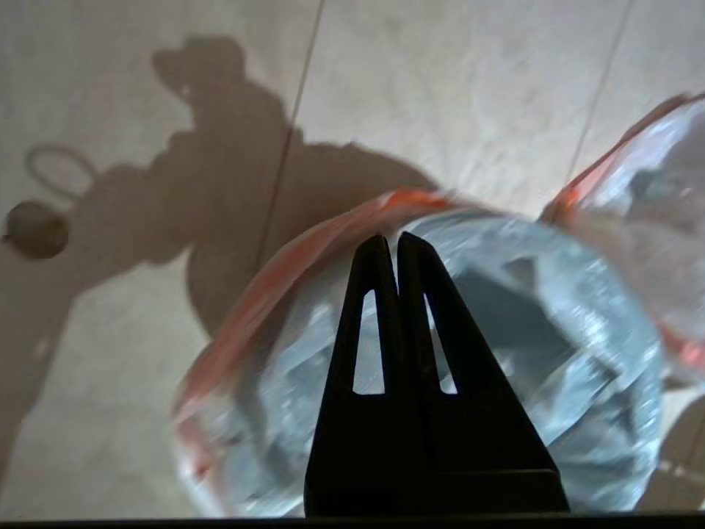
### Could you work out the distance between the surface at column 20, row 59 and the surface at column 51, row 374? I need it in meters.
0.330 meters

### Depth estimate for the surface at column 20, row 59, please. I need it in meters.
0.456 meters

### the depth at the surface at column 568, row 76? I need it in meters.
0.493 meters

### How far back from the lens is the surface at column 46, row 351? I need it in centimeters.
52.4 centimeters

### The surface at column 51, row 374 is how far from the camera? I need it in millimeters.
530 millimeters

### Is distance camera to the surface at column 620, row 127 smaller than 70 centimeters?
Yes

